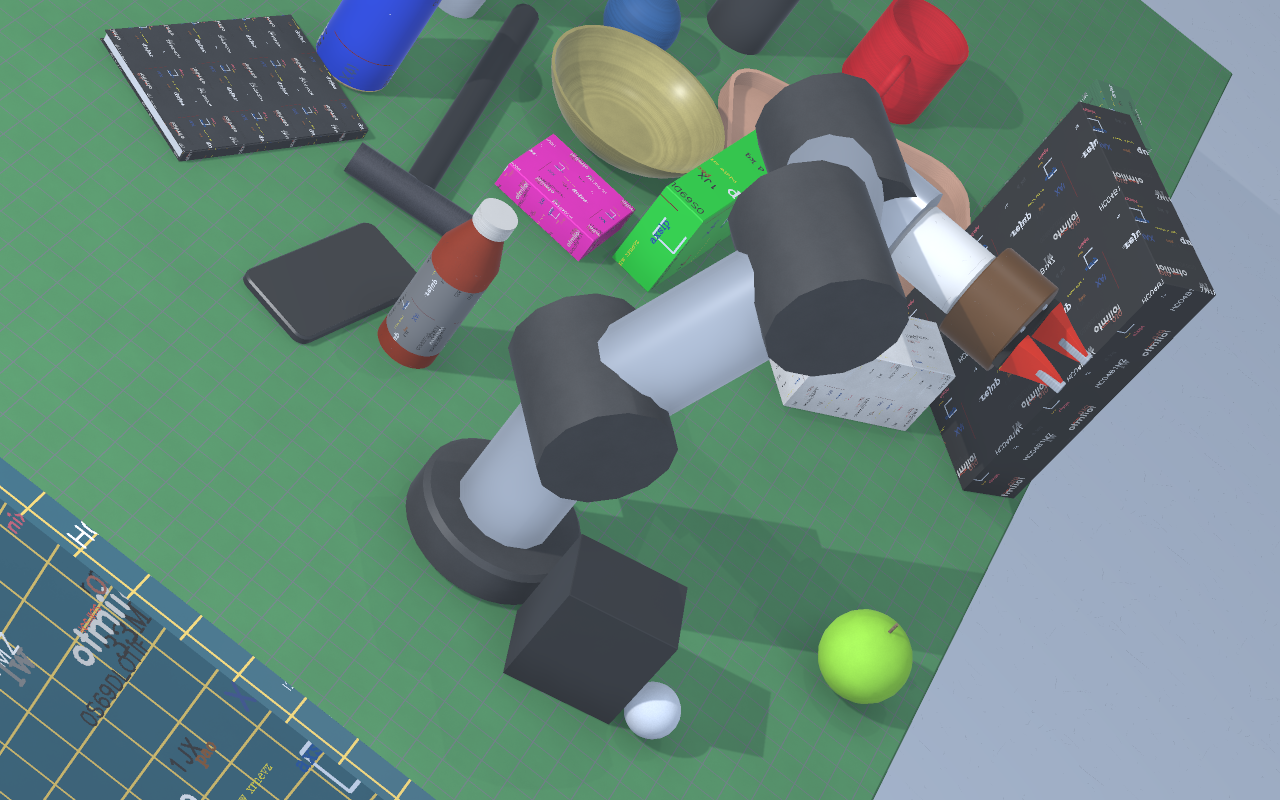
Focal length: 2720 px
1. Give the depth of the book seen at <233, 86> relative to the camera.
about 6.9 ft
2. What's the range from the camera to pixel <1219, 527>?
about 13.1 ft
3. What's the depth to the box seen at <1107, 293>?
about 7.1 ft
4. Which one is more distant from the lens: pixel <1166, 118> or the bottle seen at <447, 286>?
pixel <1166, 118>
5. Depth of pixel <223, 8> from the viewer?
about 7.1 ft
